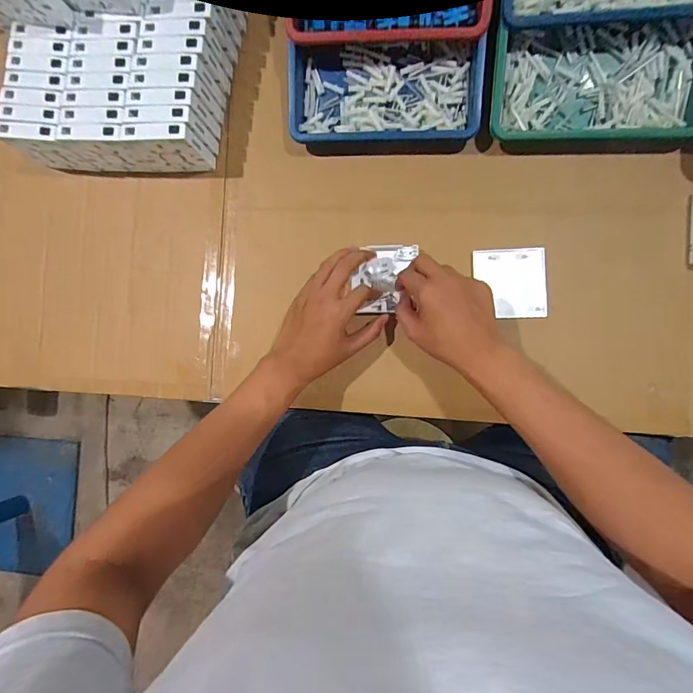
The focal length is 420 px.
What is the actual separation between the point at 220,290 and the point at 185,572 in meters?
0.509

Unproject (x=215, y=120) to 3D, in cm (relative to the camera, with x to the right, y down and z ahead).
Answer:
(-17.7, -30.5, 56.5)

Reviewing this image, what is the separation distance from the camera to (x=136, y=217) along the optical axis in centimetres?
61.2

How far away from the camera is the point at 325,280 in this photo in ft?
1.567

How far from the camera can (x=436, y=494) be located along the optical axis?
33.0cm

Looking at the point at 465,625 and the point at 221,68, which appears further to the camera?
the point at 221,68

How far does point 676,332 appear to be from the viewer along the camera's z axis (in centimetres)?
50.4

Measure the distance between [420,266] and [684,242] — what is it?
317 millimetres

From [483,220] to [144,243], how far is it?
1.583 ft

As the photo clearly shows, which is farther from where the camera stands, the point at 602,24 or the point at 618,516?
the point at 602,24

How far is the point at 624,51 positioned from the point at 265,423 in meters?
0.594

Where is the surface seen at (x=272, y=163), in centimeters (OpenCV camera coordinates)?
(-10.1, -25.2, 57.5)

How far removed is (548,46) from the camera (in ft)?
1.643

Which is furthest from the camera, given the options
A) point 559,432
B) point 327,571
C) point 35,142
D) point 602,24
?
point 35,142

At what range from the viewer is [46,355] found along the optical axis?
608mm

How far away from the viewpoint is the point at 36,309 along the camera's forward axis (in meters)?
0.612

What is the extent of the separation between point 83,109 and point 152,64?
0.104 metres

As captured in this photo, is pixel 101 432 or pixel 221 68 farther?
pixel 101 432

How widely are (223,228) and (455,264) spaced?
0.334m

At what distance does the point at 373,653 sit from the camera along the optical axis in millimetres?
192

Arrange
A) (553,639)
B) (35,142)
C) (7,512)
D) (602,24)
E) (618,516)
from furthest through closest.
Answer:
(7,512)
(35,142)
(602,24)
(618,516)
(553,639)

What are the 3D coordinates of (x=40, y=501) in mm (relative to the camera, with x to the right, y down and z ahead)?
(-1042, 528, 1423)

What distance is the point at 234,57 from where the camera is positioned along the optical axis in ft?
1.904
